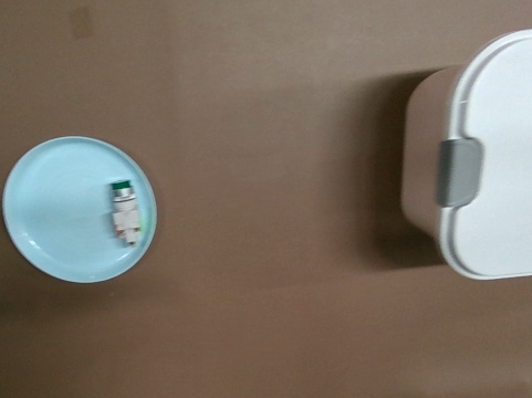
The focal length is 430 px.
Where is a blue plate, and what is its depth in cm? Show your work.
Position in the image: (58, 231)
Edge pixels: (5, 185), (154, 234)
Apparent span = √((154 - 5)² + (234 - 185)²) = 157 px
Physical span ≈ 18.9 cm
Distance = focal length × physical span / apparent span = 430 × 18.9 / 157 = 51.8 cm
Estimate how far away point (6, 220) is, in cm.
52.4
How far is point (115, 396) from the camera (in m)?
0.64
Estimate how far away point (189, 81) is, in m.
0.50
